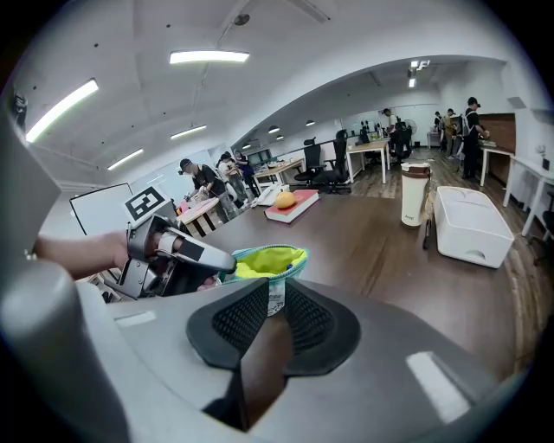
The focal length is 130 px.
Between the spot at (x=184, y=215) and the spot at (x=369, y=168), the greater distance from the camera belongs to the spot at (x=369, y=168).
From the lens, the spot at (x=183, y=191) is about 14.3 feet away.
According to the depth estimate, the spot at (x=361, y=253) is 1.0 feet from the camera.
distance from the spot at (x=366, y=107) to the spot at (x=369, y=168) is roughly 8.9 feet
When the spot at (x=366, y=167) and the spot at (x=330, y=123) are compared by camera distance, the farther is the spot at (x=330, y=123).
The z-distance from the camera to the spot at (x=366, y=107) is 11.1 feet.
